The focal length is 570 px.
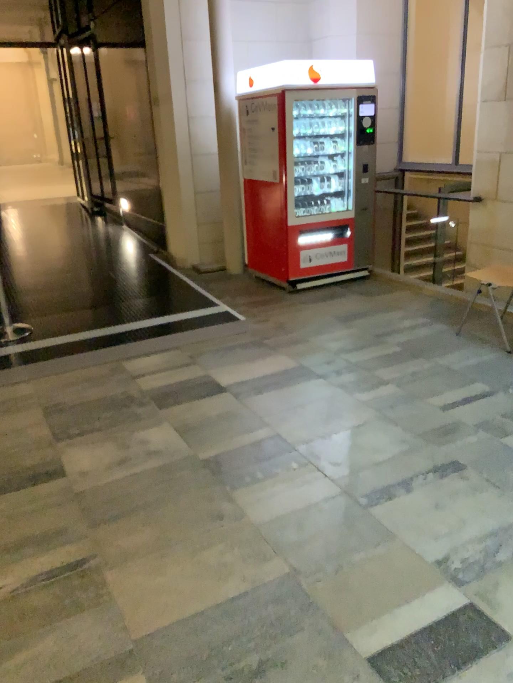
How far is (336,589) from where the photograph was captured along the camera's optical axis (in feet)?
6.54

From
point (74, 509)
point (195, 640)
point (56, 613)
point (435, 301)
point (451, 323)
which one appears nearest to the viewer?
point (195, 640)

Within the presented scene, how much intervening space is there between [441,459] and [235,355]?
5.86 ft

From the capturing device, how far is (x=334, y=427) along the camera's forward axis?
10.1ft

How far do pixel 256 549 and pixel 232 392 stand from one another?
4.70ft

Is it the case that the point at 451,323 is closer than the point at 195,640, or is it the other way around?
the point at 195,640

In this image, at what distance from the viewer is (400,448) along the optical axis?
9.29 ft

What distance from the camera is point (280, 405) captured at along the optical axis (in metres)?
3.34

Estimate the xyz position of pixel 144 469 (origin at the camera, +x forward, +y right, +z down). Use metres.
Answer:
(2.78, -0.54, 0.66)

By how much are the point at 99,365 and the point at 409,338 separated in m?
2.26

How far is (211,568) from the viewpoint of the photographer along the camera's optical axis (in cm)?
212

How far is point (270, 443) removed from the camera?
296 centimetres

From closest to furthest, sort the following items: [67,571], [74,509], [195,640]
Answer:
[195,640]
[67,571]
[74,509]

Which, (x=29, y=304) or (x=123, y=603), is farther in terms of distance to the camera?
(x=29, y=304)

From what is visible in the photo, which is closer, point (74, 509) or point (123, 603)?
point (123, 603)

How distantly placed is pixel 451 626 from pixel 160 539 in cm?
112

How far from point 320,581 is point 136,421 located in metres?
1.57

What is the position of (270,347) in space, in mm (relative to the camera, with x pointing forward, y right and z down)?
(4223, 108, 95)

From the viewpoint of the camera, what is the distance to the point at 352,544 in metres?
2.20

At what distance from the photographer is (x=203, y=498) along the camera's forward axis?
2.54 m

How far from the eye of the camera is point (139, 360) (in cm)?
412

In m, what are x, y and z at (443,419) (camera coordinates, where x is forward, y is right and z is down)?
(3.09, 1.02, 0.46)

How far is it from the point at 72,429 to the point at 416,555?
6.45 feet
